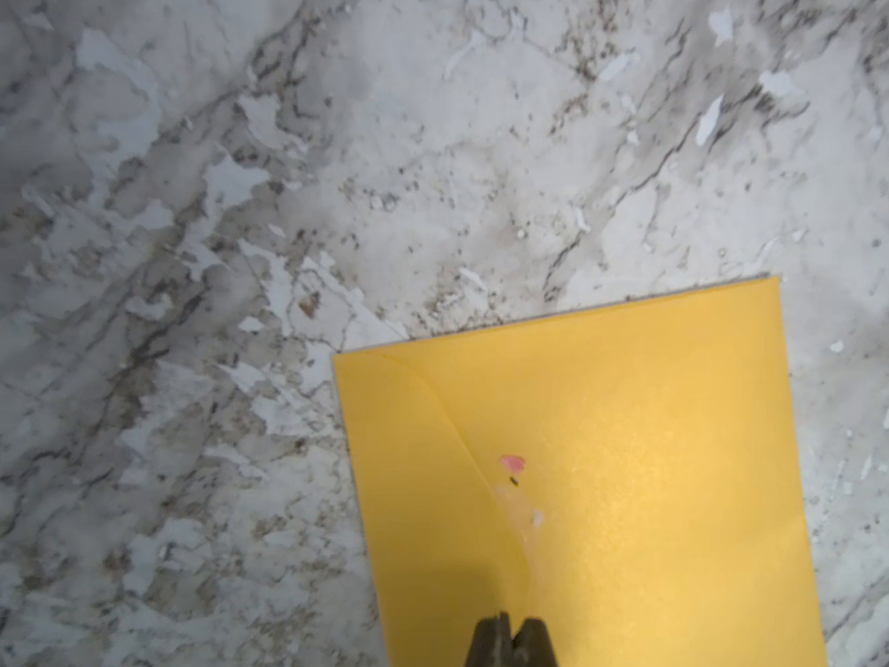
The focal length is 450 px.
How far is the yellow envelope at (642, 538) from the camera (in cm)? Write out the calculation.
Actual size: about 11.0 cm
Edges: (375, 586), (804, 510)
Size in pixels = sqrt((804 - 375)^2 + (586 - 510)^2) = 436 px
Depth = focal length * actual size / size in pixels = 450 * 11.0 / 436 = 11.4 cm
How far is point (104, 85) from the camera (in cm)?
9.7
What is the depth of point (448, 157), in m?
0.11
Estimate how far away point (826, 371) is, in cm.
11.8
